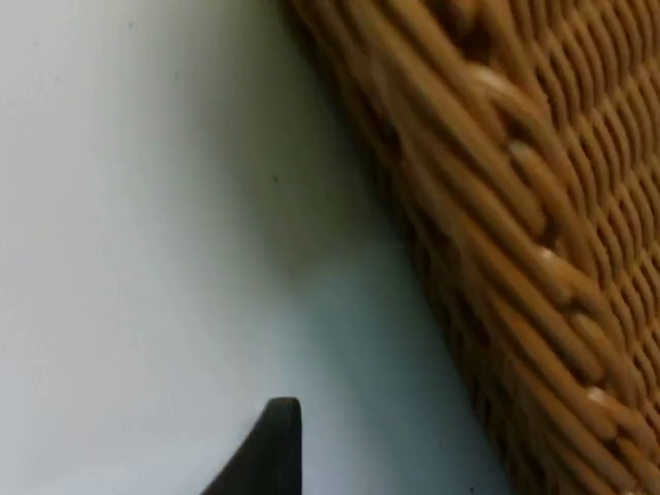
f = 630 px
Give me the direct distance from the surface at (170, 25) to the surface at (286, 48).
2.6 centimetres
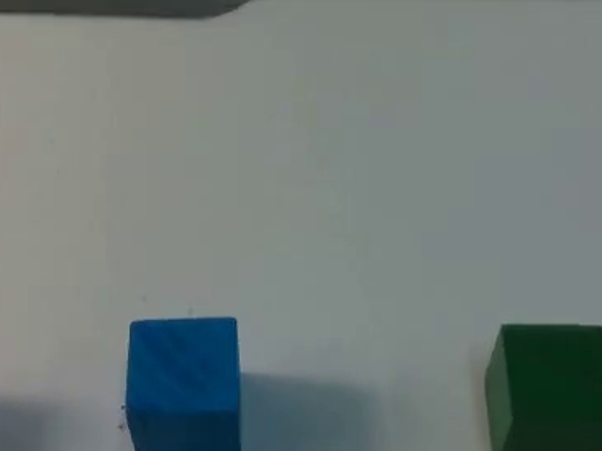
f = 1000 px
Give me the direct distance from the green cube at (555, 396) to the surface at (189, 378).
16.0 centimetres
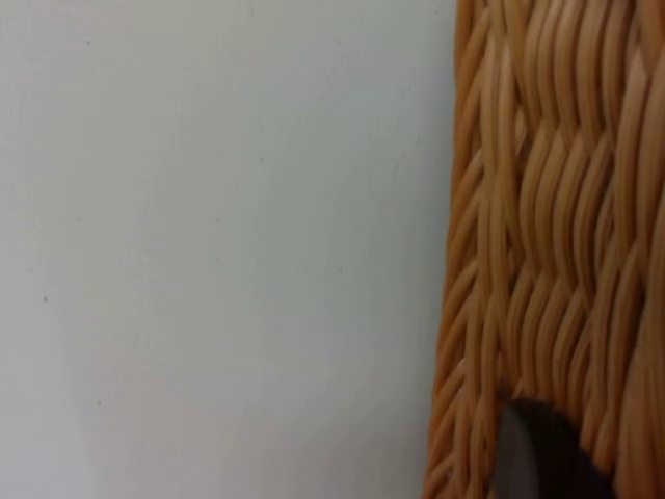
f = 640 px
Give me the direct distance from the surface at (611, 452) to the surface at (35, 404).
14.9 centimetres
